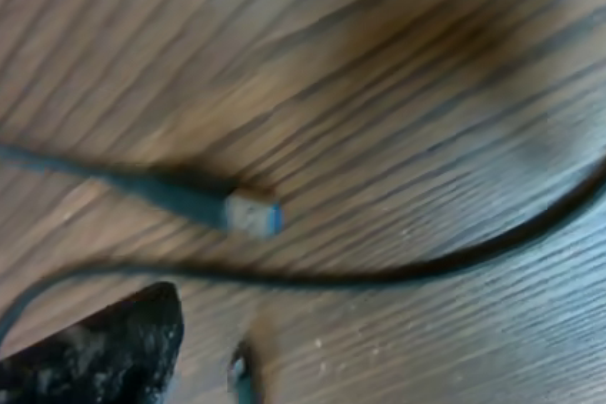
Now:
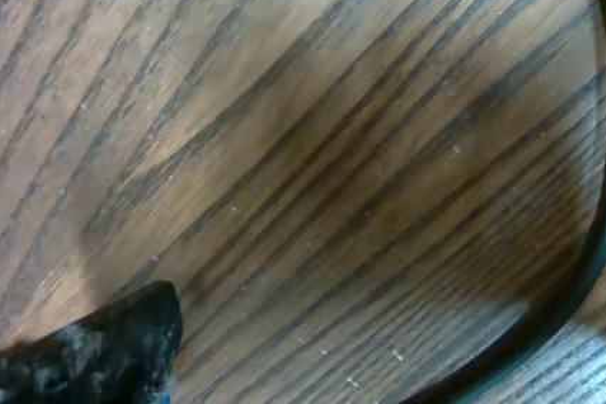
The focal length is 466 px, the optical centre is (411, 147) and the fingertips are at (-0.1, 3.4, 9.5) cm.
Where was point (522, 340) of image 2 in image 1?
[532, 232]
